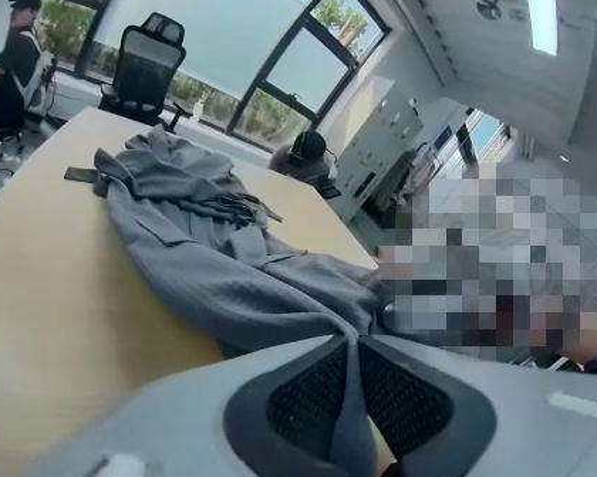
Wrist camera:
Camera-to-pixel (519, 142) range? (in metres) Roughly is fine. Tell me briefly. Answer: Roughly 3.7m from the viewpoint.
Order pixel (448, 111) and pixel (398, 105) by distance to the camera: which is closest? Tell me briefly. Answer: Pixel (398, 105), it seems.
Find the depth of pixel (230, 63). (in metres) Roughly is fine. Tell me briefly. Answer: 1.8m from the camera.
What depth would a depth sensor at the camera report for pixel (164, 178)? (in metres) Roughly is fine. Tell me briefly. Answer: Its depth is about 0.4m.
